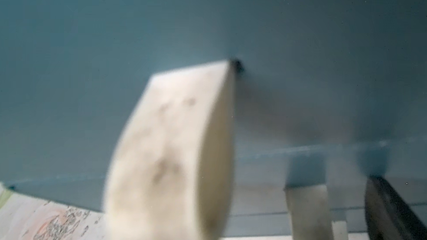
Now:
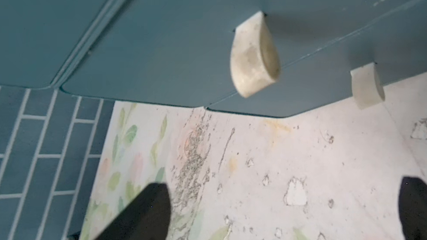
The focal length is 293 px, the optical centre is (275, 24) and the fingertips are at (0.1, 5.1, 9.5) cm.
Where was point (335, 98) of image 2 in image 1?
[276, 232]
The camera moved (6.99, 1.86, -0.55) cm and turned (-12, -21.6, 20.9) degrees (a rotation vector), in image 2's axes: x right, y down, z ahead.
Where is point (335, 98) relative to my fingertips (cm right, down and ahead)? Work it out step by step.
Match in image 1: (276, 232)
Lens distortion: small
With the camera's turn undone = (276, 232) rotated by (12, 21.6, -20.9) degrees = (449, 136)
Disparity in x = 449 − 335 = 114 px
Pixels from centre = 449 − 275 = 174 px
Depth = (focal length × move right − pixels from centre × move ahead) / disparity = (293 × 6.99 − 174 × (-0.55)) / 114 = (2048.07 − (-95.7)) / 114 = 2143.77 / 114 = 18.8 cm
Right of the camera ≈ 3.9 cm
Down from the camera ≈ 4.5 cm
Offset = (right, down, depth) − fingertips = (3.9, 4.5, 18.8) − (0.1, 5.1, 9.5) = (3.8, -0.6, 9.3) cm
Is that point where the fingertips would close? no
